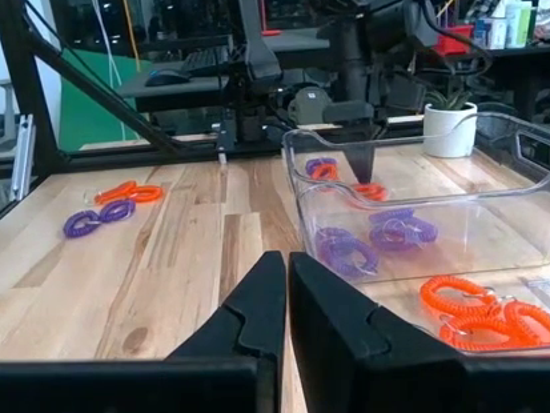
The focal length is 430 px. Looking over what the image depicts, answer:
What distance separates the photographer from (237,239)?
1.610 feet

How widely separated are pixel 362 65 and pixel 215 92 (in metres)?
0.578

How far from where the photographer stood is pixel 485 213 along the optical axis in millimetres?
375

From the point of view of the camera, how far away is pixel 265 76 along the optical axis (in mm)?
686

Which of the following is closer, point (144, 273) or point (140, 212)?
point (144, 273)

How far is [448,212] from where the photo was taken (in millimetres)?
370

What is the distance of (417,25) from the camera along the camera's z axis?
500 mm

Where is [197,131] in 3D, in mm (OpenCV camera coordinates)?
(-166, -161, 915)

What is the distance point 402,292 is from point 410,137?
1.433ft

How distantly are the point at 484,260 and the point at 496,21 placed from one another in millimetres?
2451

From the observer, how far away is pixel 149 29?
133.16 inches

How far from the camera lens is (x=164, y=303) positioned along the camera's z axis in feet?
1.281

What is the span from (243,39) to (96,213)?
0.350 meters

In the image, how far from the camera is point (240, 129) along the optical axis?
740 millimetres

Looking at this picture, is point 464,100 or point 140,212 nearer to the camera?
point 140,212

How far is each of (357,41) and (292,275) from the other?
50.8 cm

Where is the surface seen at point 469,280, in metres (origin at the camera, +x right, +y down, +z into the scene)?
(0.172, 0.065, 0.398)

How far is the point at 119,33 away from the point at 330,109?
342.9cm

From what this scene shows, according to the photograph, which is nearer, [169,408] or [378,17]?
[169,408]

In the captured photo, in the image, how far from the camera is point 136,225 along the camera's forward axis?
1.754 ft

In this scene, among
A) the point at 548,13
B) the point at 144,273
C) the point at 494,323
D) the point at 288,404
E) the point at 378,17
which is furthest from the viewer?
the point at 548,13

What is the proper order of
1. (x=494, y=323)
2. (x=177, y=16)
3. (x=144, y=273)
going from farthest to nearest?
(x=177, y=16) → (x=144, y=273) → (x=494, y=323)

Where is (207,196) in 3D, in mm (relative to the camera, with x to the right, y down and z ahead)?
(-97, -14, 607)
